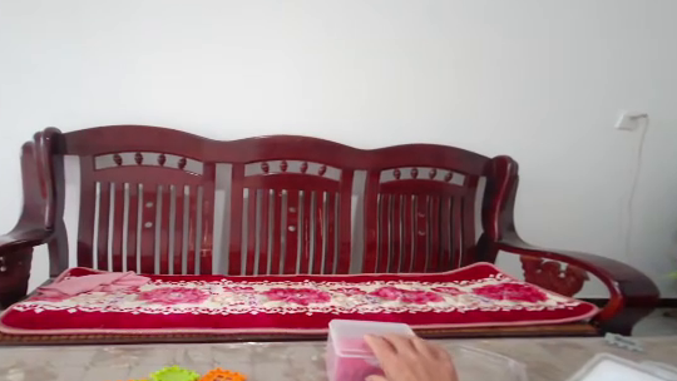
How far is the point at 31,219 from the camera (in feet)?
3.634

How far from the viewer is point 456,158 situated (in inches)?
66.45

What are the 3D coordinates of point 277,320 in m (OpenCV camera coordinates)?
(-0.142, 0.413, 0.889)

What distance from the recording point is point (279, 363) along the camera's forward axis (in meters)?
0.537

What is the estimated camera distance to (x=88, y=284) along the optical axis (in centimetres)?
103.5

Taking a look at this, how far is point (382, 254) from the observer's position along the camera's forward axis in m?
1.504

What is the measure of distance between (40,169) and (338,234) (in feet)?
3.380

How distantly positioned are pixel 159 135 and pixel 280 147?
0.411 metres

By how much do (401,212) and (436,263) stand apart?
11.82 inches

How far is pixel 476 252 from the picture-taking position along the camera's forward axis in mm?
1631

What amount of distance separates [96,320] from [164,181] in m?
0.683

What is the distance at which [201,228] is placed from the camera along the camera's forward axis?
131.1 centimetres

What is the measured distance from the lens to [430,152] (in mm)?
1636

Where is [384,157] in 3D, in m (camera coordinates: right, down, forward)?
(0.157, -0.152, 1.538)

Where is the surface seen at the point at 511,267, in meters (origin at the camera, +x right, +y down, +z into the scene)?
(0.641, 0.390, 1.567)

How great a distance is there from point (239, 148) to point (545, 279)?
1193mm

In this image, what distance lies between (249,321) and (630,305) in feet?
3.384

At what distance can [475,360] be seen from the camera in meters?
0.538
